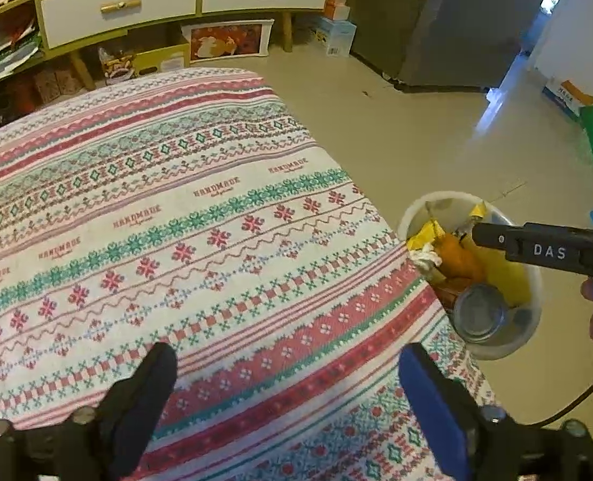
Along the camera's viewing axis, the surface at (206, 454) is 15.2 centimetres out.
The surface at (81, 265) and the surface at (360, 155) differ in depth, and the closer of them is the surface at (81, 265).
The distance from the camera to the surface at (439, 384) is 8.3 centimetres.
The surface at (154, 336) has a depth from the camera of 18.7 centimetres.
